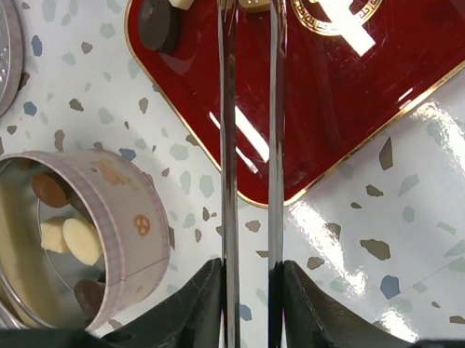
1. Does a leftward nudge carry the gold emblem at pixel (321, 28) toward the centre or away from the centre of the image?
Toward the centre
2. Would it be wrong to say the gold emblem is in the right half of the picture?
No
